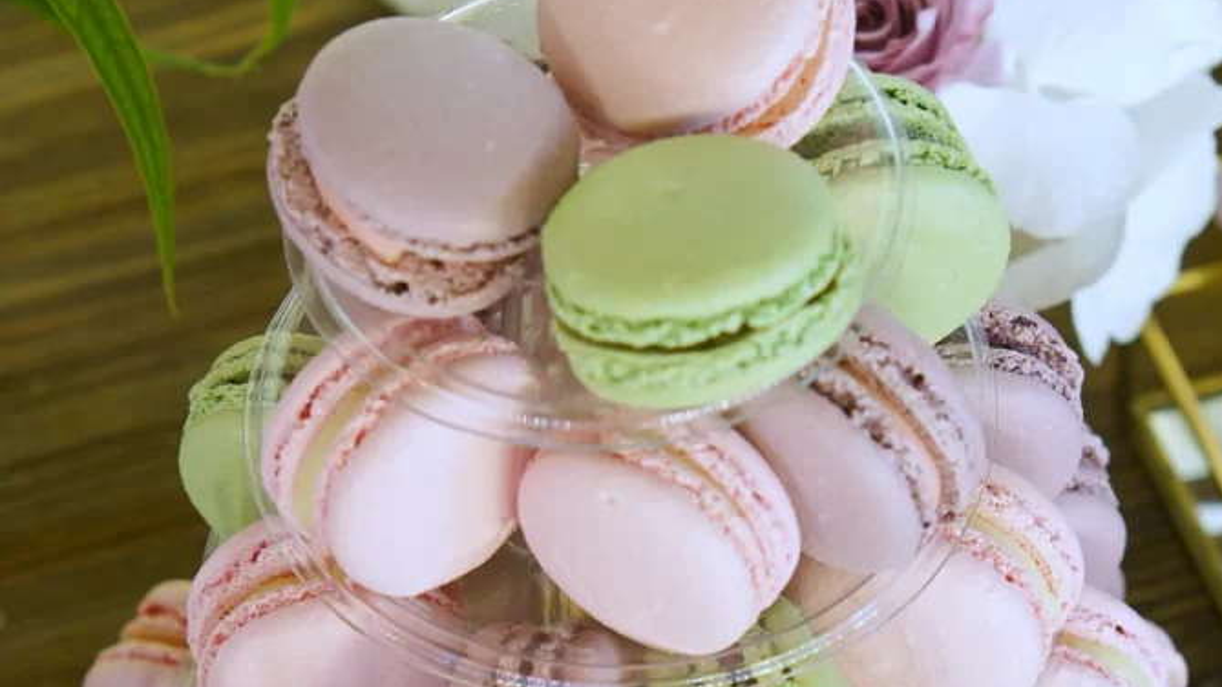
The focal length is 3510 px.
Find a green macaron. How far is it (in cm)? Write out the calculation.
Position in the image: (696, 271)
Edge pixels: (548, 296), (850, 242)
Size in pixels = sqrt((850 - 548)^2 + (296 - 242)^2) = 307 px
True size: about 4.5 cm
Distance = focal length * true size / size in pixels = 3510 * 4.5 / 307 = 51.4 cm
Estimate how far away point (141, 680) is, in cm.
70.4
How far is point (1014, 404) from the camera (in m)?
0.61
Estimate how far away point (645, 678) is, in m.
0.56
